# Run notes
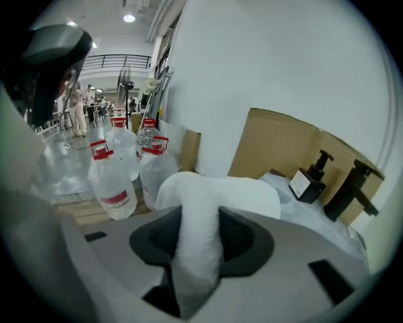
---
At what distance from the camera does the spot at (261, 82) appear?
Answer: About 31 centimeters.
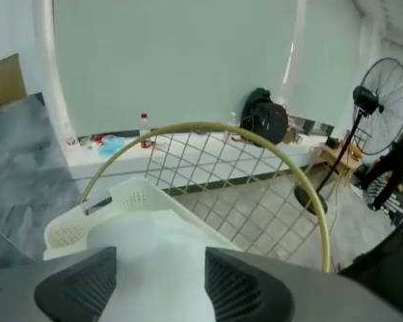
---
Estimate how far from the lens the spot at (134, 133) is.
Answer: About 90 centimeters.
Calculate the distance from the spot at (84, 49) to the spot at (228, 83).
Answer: About 93 centimeters.
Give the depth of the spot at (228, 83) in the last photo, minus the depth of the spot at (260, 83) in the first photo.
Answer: 72 centimeters.
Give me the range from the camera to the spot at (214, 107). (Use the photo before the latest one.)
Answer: About 57 centimeters.
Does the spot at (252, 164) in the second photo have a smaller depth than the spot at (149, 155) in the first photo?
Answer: No.
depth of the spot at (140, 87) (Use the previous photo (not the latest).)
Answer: About 393 centimeters.
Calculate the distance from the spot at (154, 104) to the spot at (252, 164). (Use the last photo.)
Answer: About 88 centimeters.
